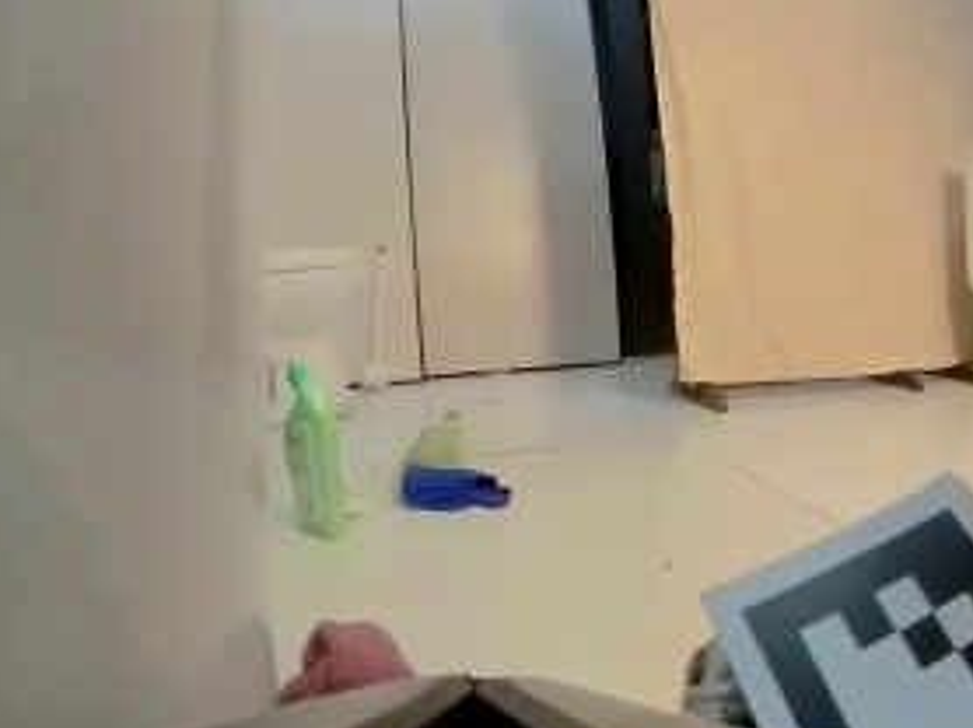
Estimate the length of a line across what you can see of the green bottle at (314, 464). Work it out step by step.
True span ≈ 21.4 cm
Edge pixels: (301, 367), (325, 537)
Apparent span = √((325 - 301)² + (537 - 367)²) = 172 px
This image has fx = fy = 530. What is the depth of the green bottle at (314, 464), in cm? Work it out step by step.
Distance = focal length × true span / apparent span = 530 × 21.4 / 172 = 65.9 cm
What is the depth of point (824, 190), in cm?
120.1
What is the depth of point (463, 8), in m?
1.607
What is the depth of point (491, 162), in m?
1.727
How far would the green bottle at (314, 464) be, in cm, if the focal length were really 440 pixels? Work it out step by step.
Distance = focal length × true span / apparent span = 440 × 21.4 / 172 = 54.7 cm
